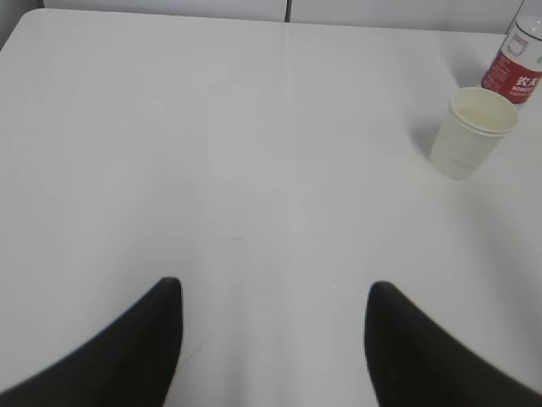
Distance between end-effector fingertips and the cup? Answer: 40 centimetres
